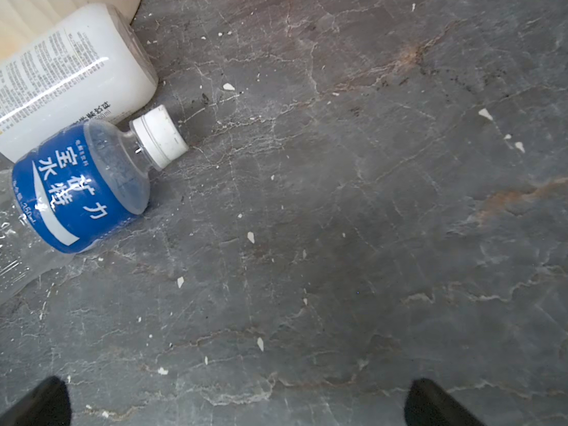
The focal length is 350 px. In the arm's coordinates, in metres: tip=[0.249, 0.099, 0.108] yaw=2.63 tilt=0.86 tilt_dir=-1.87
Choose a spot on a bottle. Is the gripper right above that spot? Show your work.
Bottle: at (36, 215)
Going straight down, the gripper lands at: (279, 366)
Error right in the picture ≈ -0.118 m
Error up in the picture ≈ 0.070 m
Picture right, in the arm's axes = (cos(yaw), sin(yaw)) = (cos(2.63), sin(2.63)) = (-0.872, 0.490)
Picture up, in the arm's axes = (-sin(yaw), cos(yaw)) = (-0.490, -0.872)
Move = error right × picture right + error up × picture up = -0.118 × (-0.872, 0.490) + 0.070 × (-0.490, -0.872) = (0.069, -0.119) m
Target = tip + move = (0.249, 0.099) + (0.069, -0.119) = (0.318, -0.020) m
Length of the move = √(0.069² + (-0.119)²) = 0.138 m
Lined up (within 0.02 m)? 0.138 ≥ 0.02, so no
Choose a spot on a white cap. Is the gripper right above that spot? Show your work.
White cap: at (153, 125)
Going straight down, the gripper lands at: (279, 366)
Error right in the picture ≈ -0.060 m
Error up in the picture ≈ 0.120 m
Picture right, in the arm's axes = (cos(yaw), sin(yaw)) = (cos(2.63), sin(2.63)) = (-0.872, 0.490)
Picture up, in the arm's axes = (-sin(yaw), cos(yaw)) = (-0.490, -0.872)
Move = error right × picture right + error up × picture up = -0.060 × (-0.872, 0.490) + 0.120 × (-0.490, -0.872) = (-0.006, -0.134) m
Target = tip + move = (0.249, 0.099) + (-0.006, -0.134) = (0.243, -0.035) m
Length of the move = √((-0.006)² + (-0.134)²) = 0.134 m
Lined up (within 0.02 m)? 0.134 ≥ 0.02, so no
